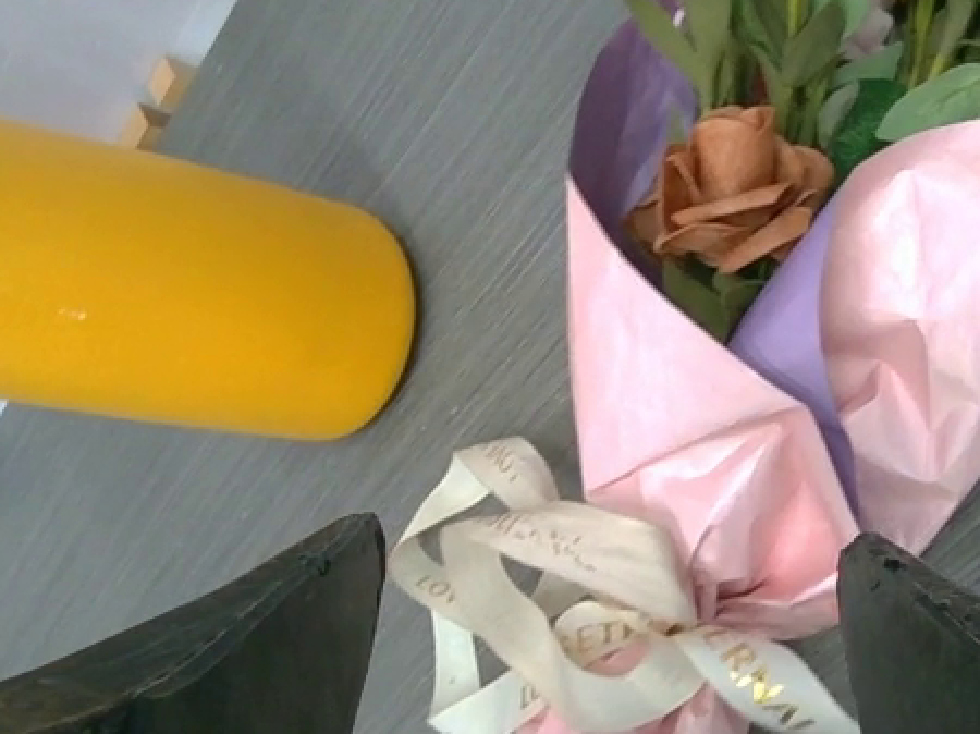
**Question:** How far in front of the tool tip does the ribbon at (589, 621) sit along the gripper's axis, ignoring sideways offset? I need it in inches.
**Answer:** 3.0 in.

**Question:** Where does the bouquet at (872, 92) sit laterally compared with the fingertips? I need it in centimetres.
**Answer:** Right 7.9 cm.

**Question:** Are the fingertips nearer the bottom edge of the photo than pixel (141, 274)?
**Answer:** Yes.

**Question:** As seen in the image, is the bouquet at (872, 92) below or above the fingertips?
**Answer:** Above.

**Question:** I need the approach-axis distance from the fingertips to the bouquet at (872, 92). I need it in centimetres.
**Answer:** 18.6 cm.

